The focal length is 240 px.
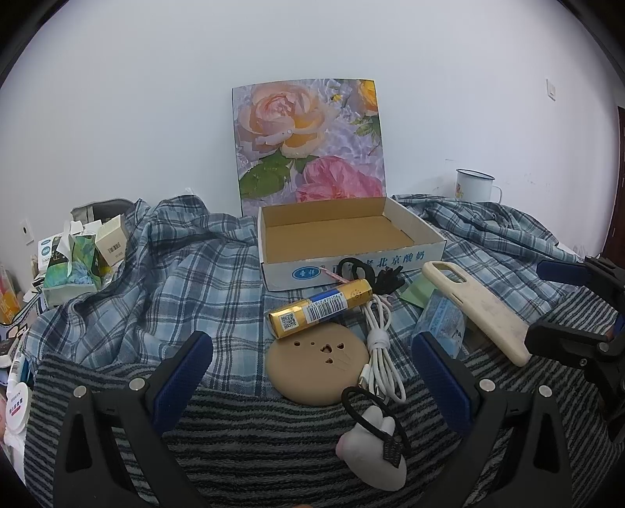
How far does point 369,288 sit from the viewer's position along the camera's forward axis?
194 millimetres

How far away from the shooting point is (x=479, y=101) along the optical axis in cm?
44.8

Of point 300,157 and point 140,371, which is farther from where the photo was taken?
point 300,157

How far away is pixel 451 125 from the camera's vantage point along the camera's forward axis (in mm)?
486

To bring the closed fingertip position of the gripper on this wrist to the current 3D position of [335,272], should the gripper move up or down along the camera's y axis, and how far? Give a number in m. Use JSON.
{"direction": "up", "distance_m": 0.024}

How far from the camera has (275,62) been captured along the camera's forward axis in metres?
0.364

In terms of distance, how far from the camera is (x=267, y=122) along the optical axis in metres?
0.405

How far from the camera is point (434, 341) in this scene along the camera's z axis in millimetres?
94

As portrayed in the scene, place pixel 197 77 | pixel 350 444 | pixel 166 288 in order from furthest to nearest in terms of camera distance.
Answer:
pixel 197 77, pixel 166 288, pixel 350 444

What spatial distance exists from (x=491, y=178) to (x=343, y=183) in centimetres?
37.6

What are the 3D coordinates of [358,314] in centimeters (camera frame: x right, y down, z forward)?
(4.6, 5.2, 23.8)

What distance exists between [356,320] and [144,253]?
11.46 inches

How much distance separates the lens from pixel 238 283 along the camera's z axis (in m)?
0.298

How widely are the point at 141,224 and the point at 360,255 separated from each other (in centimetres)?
34.9

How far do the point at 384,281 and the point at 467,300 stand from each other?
88 millimetres

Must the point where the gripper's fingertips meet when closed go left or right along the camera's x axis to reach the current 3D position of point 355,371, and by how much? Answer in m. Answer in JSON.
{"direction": "right", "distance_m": 0.032}

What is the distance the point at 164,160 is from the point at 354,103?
0.423 meters

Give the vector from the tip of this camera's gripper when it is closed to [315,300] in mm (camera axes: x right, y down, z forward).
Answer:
(2, -7, 53)

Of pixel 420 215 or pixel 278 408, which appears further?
pixel 420 215

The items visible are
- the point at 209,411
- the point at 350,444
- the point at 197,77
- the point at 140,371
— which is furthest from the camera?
the point at 197,77

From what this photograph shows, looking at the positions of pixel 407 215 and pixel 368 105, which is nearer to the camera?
pixel 407 215

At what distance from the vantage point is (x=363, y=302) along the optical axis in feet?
0.636

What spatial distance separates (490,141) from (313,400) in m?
0.810

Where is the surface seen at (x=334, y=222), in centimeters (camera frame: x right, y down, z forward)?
(3.9, -7.3, 42.1)

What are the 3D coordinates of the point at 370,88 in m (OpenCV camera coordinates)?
(0.122, -0.371, 0.398)

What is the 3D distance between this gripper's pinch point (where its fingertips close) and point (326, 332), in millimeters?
72

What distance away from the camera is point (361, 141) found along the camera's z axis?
1.422ft
